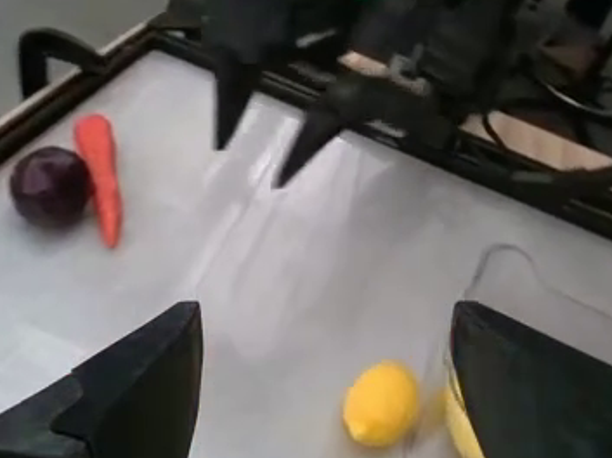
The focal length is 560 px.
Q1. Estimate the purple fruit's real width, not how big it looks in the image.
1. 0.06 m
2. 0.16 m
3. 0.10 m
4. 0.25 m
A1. 1. 0.06 m

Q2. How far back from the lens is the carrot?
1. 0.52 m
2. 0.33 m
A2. 1. 0.52 m

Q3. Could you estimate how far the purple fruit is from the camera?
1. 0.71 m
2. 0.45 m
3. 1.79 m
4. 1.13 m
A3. 2. 0.45 m

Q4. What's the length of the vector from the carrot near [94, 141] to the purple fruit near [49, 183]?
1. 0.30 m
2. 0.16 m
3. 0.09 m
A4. 3. 0.09 m

